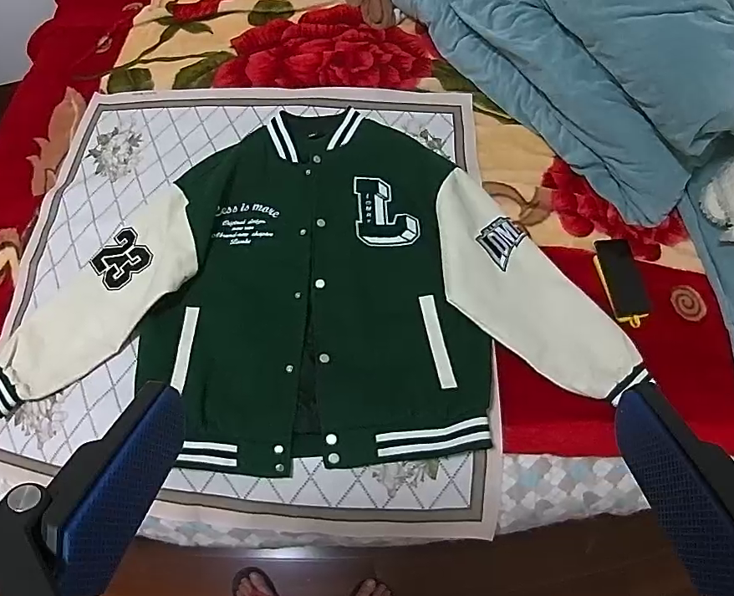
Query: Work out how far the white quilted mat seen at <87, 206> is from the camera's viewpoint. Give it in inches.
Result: 39.1
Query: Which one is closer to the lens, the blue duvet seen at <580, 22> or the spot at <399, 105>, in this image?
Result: blue duvet seen at <580, 22>
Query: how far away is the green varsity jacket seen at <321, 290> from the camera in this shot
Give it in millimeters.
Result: 909
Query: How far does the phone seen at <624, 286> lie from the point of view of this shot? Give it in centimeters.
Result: 89.3
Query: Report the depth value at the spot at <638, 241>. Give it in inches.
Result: 36.8
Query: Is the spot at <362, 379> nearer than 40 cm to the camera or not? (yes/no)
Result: No.
